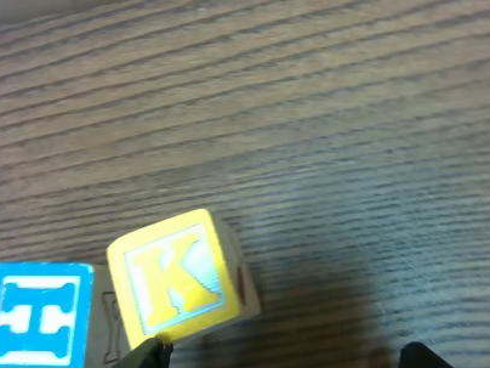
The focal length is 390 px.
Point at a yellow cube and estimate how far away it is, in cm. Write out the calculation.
Location: (184, 287)
Edge pixels: (161, 221), (198, 334)
Size in the image = √((198 − 161)² + (334 − 221)²) = 119 px
Physical size ≈ 3.2 cm
Depth = focal length × physical size ÷ size in the image = 390 × 3.2 ÷ 119 = 10.5 cm
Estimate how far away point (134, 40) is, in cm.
15.5
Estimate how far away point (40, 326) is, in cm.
10.1
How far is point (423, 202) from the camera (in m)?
0.131
